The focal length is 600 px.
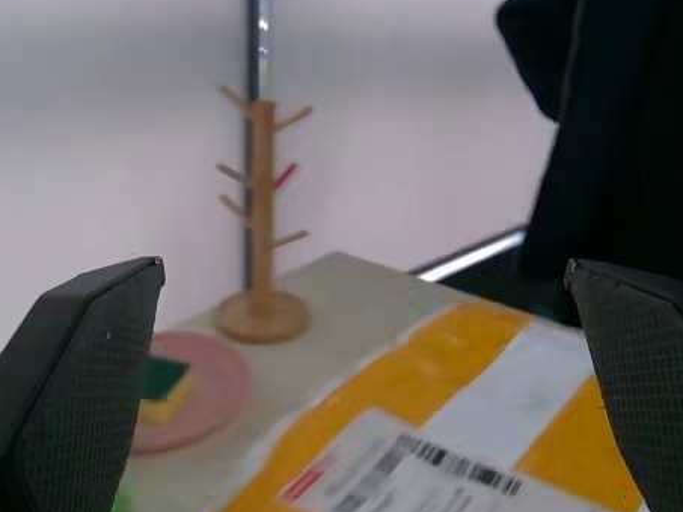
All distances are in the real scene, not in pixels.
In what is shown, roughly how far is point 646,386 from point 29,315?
0.084 m

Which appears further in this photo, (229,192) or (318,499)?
(229,192)

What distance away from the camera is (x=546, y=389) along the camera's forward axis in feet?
1.061

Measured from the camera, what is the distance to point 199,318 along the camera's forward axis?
31.42 inches

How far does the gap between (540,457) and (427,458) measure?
51mm

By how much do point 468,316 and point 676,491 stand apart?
313 mm

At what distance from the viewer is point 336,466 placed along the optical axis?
26.6cm

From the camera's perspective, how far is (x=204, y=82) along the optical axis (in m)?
0.741

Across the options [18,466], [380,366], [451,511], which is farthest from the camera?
[380,366]

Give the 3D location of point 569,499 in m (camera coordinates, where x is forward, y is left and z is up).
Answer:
(0.253, -0.094, -0.101)

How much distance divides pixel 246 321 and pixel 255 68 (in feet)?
1.110

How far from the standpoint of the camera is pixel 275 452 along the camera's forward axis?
27.3 cm

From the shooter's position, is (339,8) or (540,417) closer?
(540,417)

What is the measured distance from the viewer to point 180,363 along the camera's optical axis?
2.153 ft

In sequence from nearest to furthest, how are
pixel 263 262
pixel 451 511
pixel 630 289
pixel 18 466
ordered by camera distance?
pixel 18 466 → pixel 630 289 → pixel 451 511 → pixel 263 262

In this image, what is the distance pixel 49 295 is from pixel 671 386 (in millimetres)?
83

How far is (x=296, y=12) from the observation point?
2.684 ft

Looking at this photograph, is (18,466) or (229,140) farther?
(229,140)

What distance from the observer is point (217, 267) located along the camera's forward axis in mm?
853

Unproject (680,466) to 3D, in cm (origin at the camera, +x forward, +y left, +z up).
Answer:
(7.7, -4.3, -2.6)

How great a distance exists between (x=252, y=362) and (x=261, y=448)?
435 mm

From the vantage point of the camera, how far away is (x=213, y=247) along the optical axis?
0.833 m

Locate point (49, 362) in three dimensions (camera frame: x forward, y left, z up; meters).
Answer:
(0.066, 0.033, -0.012)
